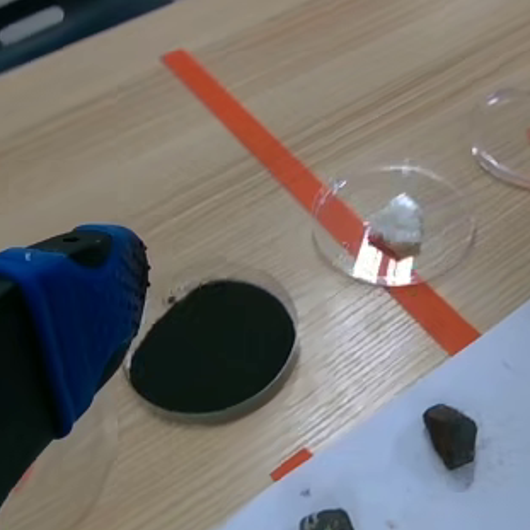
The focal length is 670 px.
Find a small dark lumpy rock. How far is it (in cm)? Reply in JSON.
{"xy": [450, 430], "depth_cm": 28.1}
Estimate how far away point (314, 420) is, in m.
0.308
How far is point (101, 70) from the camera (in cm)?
48.8
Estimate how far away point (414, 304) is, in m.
0.346
